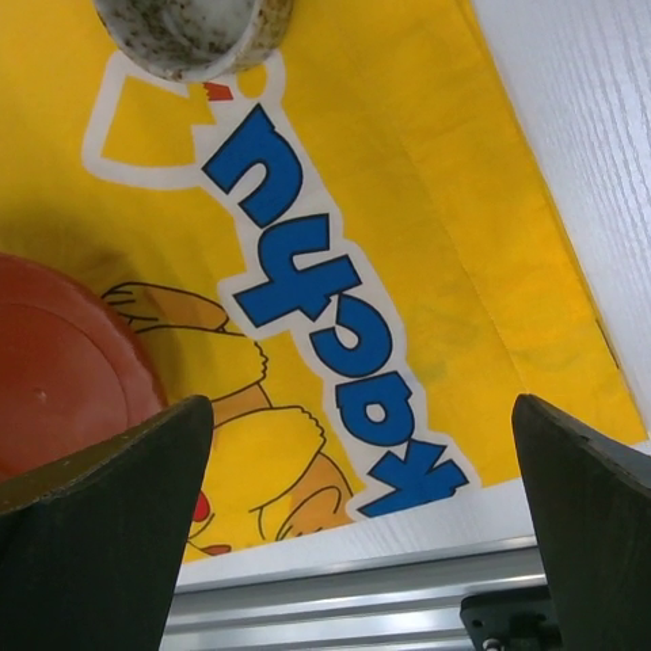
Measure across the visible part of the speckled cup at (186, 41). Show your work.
Physical span ≈ 6.3 cm
Edges: (115, 41), (280, 41)
Span in pixels = 280 - 115 = 165 px
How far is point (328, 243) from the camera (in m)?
0.258
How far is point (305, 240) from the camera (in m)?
0.260
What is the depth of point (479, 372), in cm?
26.9
